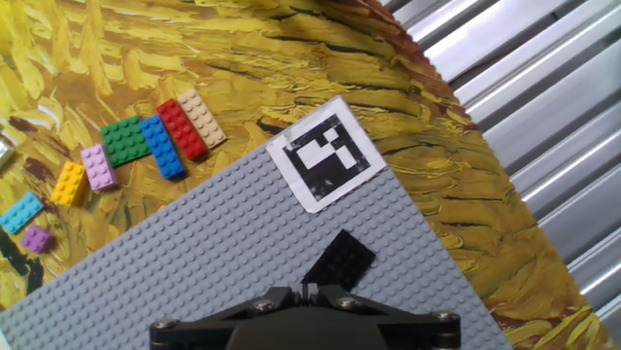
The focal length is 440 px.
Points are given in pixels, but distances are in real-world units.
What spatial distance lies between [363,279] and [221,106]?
6.76 inches

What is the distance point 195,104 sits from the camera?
34.1cm

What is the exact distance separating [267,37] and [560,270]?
0.285 m

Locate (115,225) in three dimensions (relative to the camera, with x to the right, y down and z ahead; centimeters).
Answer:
(-15.0, 4.1, 33.6)

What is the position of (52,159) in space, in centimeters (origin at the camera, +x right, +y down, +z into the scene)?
(-20.1, -0.9, 34.2)

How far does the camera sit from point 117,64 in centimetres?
34.9

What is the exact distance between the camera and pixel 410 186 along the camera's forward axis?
0.336 metres

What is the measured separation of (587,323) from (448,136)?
6.68 inches

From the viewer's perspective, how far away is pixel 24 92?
0.348 metres

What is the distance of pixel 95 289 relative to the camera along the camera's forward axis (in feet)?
1.077

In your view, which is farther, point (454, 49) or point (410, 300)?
point (454, 49)

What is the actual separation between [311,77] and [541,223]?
0.208 m

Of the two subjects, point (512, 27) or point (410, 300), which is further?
point (512, 27)

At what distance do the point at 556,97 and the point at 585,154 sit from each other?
0.048 m

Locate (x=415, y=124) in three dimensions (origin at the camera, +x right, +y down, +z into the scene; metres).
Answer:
(0.080, -0.036, 0.340)

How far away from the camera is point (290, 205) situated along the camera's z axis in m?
0.335

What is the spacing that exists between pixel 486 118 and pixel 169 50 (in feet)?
0.835

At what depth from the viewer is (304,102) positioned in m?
0.344

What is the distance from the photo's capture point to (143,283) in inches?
12.96

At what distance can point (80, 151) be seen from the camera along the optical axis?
342 millimetres
